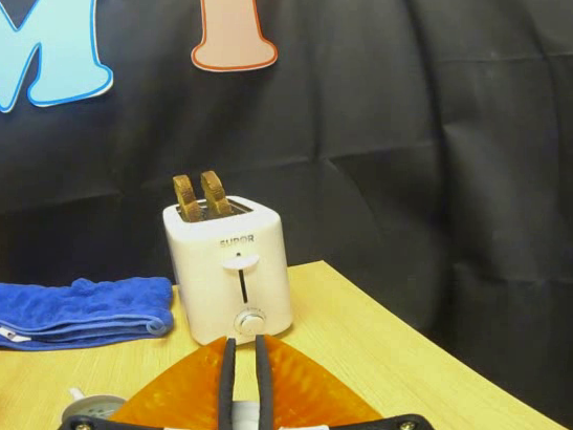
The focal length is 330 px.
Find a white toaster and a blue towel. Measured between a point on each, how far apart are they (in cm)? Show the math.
White toaster: pixel (227, 250), depth ≈ 32.7 cm
Blue towel: pixel (84, 316), depth ≈ 38.1 cm
Gap across the image ≈ 22.6 cm
Depth gap = 38.1 - 32.7 = 5.4 cm
Total distance = √(gap across the image² + depth gap²) = √(22.6² + 5.4²) = 23.2 cm
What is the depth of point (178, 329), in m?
0.399
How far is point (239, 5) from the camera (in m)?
0.528
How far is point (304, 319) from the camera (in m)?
0.394
